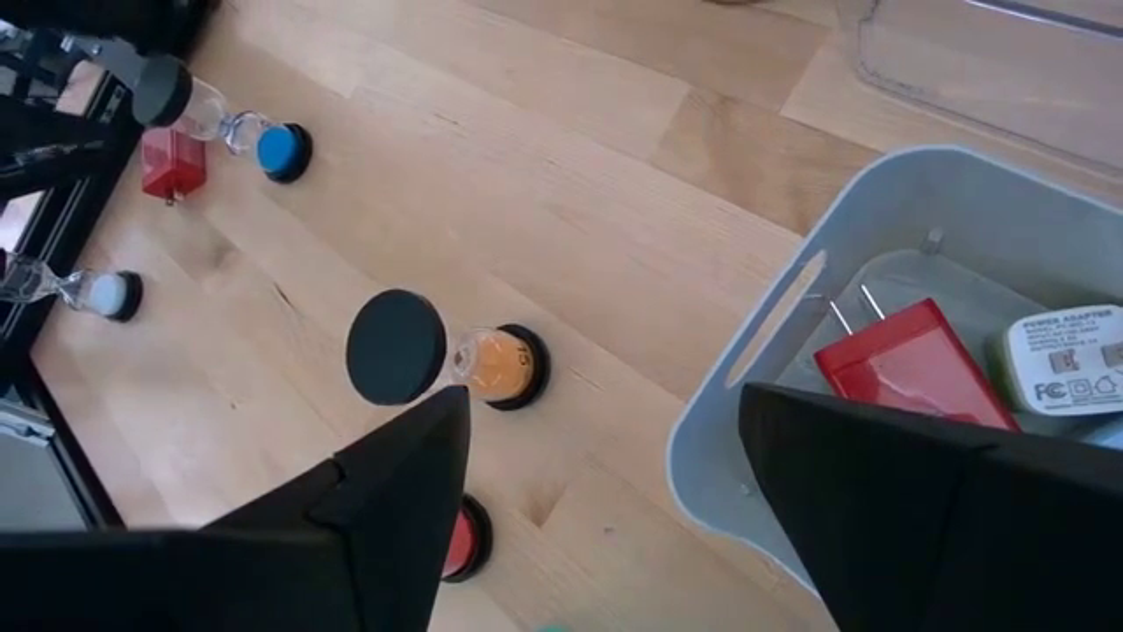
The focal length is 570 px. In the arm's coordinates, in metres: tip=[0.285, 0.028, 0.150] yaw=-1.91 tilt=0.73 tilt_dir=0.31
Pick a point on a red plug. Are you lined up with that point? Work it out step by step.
Red plug: pixel (904, 359)
Where the gripper would land, going straight down: (731, 420)
Offset right in the picture ~ 0.057 m
Offset up in the picture ~ 0.022 m
Picture right, in the arm's axes = (cos(yaw), sin(yaw)) = (cos(-1.91), sin(-1.91)) = (-0.333, -0.943)
Picture up, in the arm's axes = (-sin(yaw), cos(yaw)) = (0.943, -0.333)
Move = offset right * picture right + offset up * picture up = 0.057 * (-0.333, -0.943) + 0.022 * (0.943, -0.333) = (0.002, -0.061) m
New position = tip + move = (0.285, 0.028) + (0.002, -0.061) = (0.287, -0.033) m
Distance to move = sqrt(0.002**2 + (-0.061)**2) = 0.061 m
Lined up (within 0.02 m)? 0.061 >= 0.02, so no
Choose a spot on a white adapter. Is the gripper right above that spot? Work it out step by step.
White adapter: pixel (1071, 359)
Where the gripper would land, going straight down: (731, 420)
Offset right in the picture ~ 0.101 m
Offset up in the picture ~ 0.019 m
Picture right, in the arm's axes = (cos(yaw), sin(yaw)) = (cos(-1.91), sin(-1.91)) = (-0.333, -0.943)
Picture up, in the arm's axes = (-sin(yaw), cos(yaw)) = (0.943, -0.333)
Move = offset right * picture right + offset up * picture up = 0.101 * (-0.333, -0.943) + 0.019 * (0.943, -0.333) = (-0.016, -0.102) m
New position = tip + move = (0.285, 0.028) + (-0.016, -0.102) = (0.269, -0.074) m
Distance to move = sqrt((-0.016)**2 + (-0.102)**2) = 0.103 m
Lined up (within 0.02 m)? 0.103 >= 0.02, so no
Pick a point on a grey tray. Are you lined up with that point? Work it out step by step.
Grey tray: pixel (771, 351)
Where the gripper would land, going straight down: (731, 420)
Offset right in the picture ~ 0.012 m
Offset up in the picture ~ 0.026 m
Picture right, in the arm's axes = (cos(yaw), sin(yaw)) = (cos(-1.91), sin(-1.91)) = (-0.333, -0.943)
Picture up, in the arm's axes = (-sin(yaw), cos(yaw)) = (0.943, -0.333)
Move = offset right * picture right + offset up * picture up = 0.012 * (-0.333, -0.943) + 0.026 * (0.943, -0.333) = (0.021, -0.020) m
New position = tip + move = (0.285, 0.028) + (0.021, -0.020) = (0.306, 0.008) m
Distance to move = sqrt(0.021**2 + (-0.020)**2) = 0.029 m
Lined up (within 0.02 m)? 0.029 >= 0.02, so no
